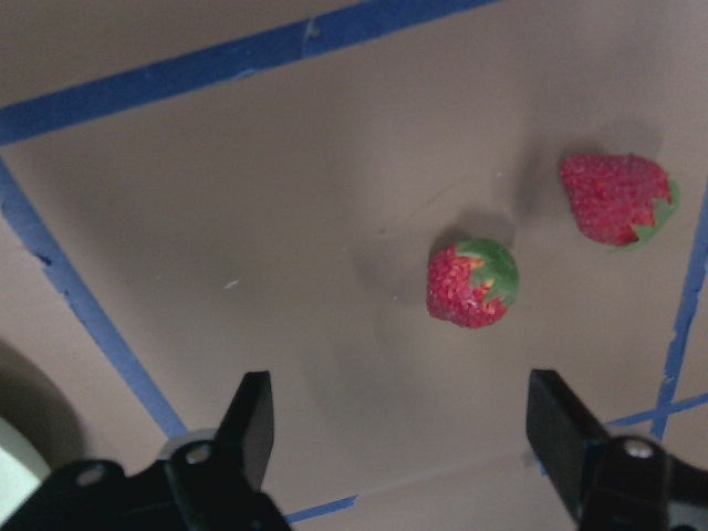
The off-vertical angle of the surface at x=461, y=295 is 52°.
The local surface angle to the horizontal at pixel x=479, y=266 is 51°.
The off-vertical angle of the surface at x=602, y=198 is 36°.
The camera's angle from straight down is 37°.
